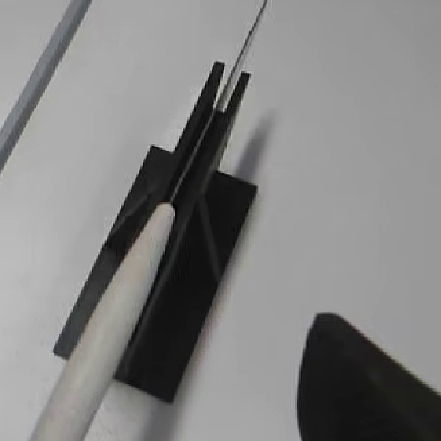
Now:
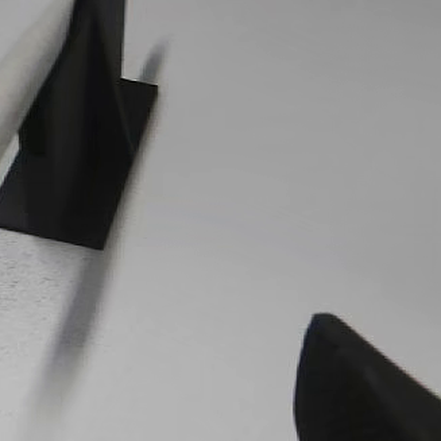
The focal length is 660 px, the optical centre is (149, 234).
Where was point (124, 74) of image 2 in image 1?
[220, 160]
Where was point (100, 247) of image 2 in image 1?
[170, 399]
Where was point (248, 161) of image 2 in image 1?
[344, 301]
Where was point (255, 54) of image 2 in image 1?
[374, 145]
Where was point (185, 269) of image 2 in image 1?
[255, 438]
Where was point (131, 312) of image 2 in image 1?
out of view
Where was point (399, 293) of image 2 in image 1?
out of view
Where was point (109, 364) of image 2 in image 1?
out of view
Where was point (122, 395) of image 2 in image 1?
out of view
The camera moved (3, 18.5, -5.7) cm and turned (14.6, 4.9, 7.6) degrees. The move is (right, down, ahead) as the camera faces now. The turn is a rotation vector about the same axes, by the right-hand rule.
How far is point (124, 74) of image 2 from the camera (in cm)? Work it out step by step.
In image 1: (220, 160)
Lens distortion: small
With the camera's turn undone = (220, 160) rotated by (-14.6, -4.9, -7.6) degrees = (164, 324)
Disparity in y = 324 - 74 = 250 px
Pixels from centre = 324 - 234 = 90 px
Depth = (focal length * move down - pixels from centre * move ahead) / disparity = (660 * 18.5 - 90 * (-5.7)) / 250 = (12210 - (-513)) / 250 = 12723 / 250 = 50.9 cm
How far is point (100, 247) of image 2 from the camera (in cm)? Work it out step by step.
In image 1: (170, 399)
Lens distortion: small
With the camera's turn undone = (170, 399) rotated by (-14.6, -4.9, -7.6) degrees = (149, 593)
Disparity in y = 593 - 247 = 346 px
Pixels from centre = 593 - 234 = 359 px
Depth = (focal length * move down - pixels from centre * move ahead) / disparity = (660 * 18.5 - 359 * (-5.7)) / 346 = (12210 - (-2046.3)) / 346 = 14256.3 / 346 = 41.2 cm
